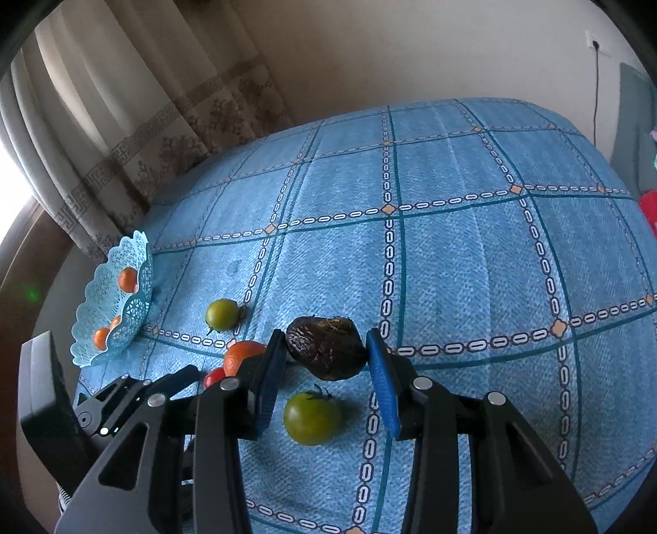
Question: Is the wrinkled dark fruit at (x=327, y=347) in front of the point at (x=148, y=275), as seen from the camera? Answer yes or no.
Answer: Yes.

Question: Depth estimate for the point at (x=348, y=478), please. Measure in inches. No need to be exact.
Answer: 5 inches.

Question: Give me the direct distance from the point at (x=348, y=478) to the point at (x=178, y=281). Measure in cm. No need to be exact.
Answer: 28 centimeters.

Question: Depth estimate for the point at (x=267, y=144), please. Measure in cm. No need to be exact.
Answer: 43 centimeters.

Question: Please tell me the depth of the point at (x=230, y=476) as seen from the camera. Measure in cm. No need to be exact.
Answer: 4 centimeters.

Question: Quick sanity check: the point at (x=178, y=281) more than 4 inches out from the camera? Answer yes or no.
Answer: Yes.

